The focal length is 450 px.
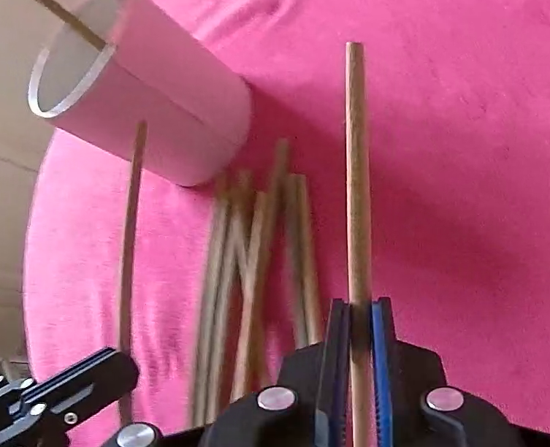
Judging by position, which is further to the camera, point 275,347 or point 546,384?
point 275,347

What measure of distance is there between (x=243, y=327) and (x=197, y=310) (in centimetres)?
3.7

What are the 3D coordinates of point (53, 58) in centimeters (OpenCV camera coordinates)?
(-13.0, -8.9, 22.2)

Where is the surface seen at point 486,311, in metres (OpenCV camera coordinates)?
(0.089, 0.039, 0.175)

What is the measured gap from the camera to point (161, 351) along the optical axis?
0.263 metres

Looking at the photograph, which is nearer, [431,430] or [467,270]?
[431,430]

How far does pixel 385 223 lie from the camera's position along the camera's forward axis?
208 millimetres

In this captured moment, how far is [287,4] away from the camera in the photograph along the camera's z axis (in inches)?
10.78

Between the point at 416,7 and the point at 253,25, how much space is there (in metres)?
0.113

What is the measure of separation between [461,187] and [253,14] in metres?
0.189

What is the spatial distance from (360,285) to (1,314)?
1642 mm

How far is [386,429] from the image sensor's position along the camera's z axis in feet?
0.251

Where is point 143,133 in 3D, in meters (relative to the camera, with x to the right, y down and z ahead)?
(-0.067, -0.044, 0.217)

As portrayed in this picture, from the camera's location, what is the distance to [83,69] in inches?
9.09

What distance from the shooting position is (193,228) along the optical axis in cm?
26.9

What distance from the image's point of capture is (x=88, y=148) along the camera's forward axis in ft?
1.155

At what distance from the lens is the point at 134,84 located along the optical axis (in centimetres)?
19.4

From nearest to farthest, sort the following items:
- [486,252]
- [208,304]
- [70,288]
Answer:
[486,252] < [208,304] < [70,288]

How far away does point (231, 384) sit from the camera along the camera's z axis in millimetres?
231

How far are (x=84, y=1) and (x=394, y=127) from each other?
0.605 ft

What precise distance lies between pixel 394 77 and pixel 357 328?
15.2cm

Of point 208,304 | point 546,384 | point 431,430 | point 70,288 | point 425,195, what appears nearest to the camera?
point 431,430

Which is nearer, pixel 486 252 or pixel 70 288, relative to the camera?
pixel 486 252
